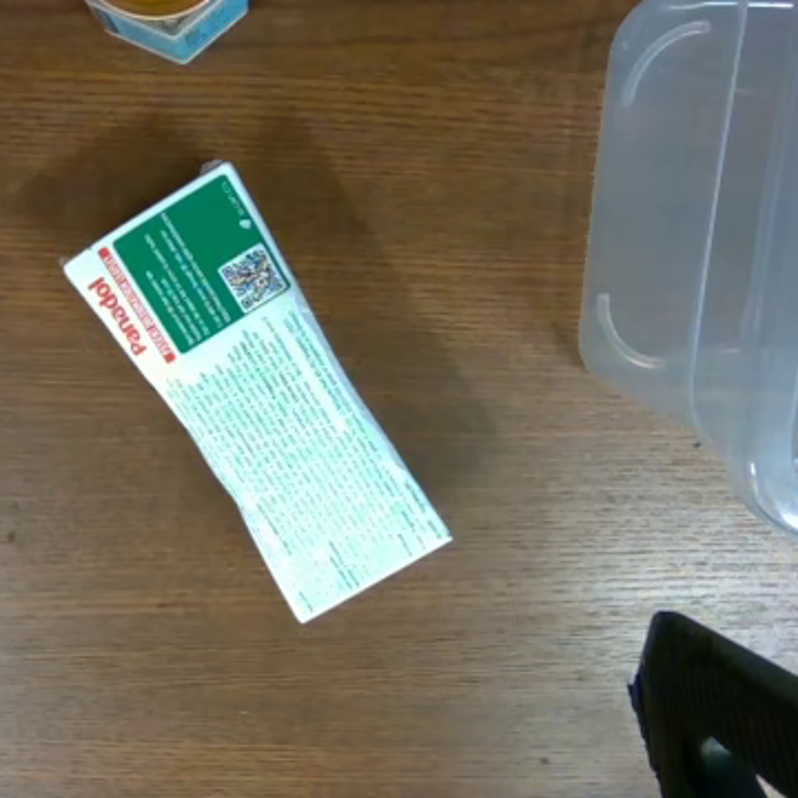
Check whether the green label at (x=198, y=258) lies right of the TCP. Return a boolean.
false
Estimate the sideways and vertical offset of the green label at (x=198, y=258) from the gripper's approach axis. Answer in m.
left 0.025 m, up 0.024 m
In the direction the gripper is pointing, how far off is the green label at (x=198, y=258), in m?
roughly 0.111 m
